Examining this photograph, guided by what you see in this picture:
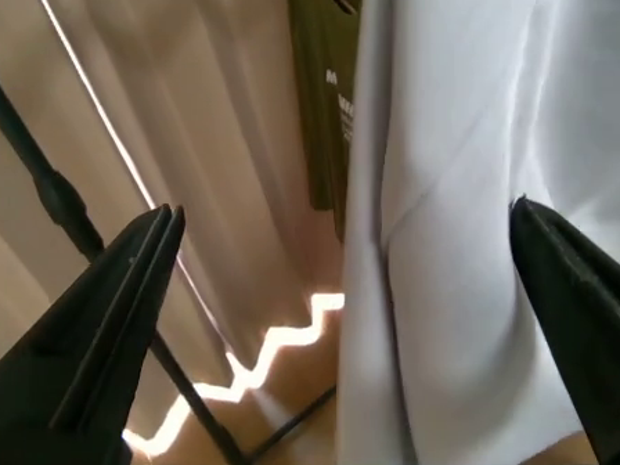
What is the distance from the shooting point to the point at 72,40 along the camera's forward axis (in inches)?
21.73

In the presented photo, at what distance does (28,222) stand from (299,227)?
482mm

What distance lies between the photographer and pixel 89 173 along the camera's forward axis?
64.0cm

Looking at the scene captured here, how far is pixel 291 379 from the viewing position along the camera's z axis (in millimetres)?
1098

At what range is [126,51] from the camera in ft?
1.954

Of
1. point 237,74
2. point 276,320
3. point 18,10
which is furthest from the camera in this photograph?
point 276,320

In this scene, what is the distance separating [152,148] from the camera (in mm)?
672

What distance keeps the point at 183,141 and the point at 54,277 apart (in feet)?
0.941

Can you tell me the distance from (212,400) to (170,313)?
0.296 metres

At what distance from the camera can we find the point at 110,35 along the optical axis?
0.574 metres

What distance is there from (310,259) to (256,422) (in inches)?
16.01

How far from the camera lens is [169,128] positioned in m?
0.678

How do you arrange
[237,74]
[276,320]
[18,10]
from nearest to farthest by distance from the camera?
[18,10] → [237,74] → [276,320]

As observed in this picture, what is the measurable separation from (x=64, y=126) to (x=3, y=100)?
22.8cm

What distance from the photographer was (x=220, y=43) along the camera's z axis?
66.0cm

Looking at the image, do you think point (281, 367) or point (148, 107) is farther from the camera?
point (281, 367)

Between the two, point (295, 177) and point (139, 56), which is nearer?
point (139, 56)

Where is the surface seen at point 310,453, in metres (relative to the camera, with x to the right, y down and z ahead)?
(0.002, 0.493, 0.996)

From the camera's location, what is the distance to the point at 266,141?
0.793 meters

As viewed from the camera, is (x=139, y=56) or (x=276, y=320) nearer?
(x=139, y=56)

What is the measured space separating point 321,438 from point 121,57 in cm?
86.6

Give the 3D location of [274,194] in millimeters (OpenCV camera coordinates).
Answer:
(-66, -72, 854)

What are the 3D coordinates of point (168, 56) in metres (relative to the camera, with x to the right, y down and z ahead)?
(-0.197, -0.246, 0.626)
